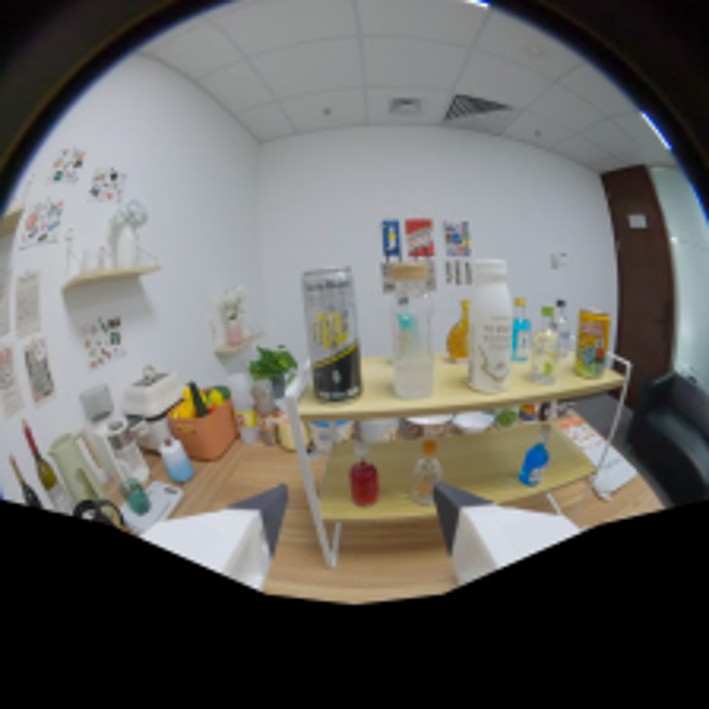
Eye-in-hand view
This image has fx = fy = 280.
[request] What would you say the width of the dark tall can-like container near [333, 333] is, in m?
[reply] Approximately 0.049 meters.
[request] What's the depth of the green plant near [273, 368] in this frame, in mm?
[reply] I'd say 1471 millimeters.
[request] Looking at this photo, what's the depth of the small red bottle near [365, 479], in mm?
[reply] The depth is 337 millimeters.
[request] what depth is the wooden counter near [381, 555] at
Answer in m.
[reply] Somewhere near 0.404 meters.
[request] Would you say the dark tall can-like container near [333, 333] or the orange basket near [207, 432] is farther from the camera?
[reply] The orange basket sits farther back.
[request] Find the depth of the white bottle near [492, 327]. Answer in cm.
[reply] 26.7 centimeters, roughly.
